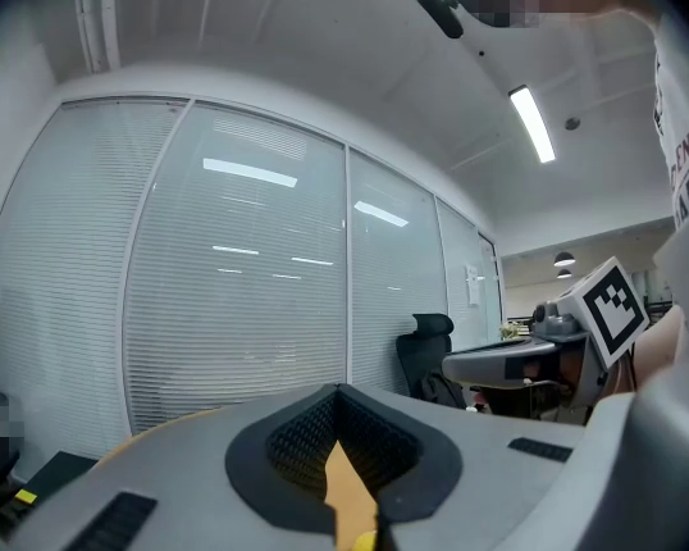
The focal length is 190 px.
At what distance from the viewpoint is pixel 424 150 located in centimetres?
206.0

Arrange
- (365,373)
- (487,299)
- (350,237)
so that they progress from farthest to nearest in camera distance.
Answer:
(487,299), (350,237), (365,373)

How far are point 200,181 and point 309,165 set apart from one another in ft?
2.059

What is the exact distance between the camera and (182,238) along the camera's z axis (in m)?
0.682

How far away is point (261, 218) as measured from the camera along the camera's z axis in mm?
894

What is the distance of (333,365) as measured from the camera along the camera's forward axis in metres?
0.937

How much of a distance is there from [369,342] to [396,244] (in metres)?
0.714

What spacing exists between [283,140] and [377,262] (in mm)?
968

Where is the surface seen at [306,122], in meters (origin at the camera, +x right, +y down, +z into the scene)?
(-0.253, -1.087, 1.172)

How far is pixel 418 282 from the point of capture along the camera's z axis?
4.646ft

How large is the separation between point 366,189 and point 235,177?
855mm

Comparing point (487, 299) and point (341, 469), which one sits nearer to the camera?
point (341, 469)

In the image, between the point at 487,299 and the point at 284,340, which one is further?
the point at 487,299

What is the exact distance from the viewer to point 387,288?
1.226m

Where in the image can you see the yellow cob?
[364,550]

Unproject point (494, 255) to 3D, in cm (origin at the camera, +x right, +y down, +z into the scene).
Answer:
(250.1, -37.0, 279.3)

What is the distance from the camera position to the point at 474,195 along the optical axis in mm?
2723

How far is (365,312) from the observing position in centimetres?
109.6
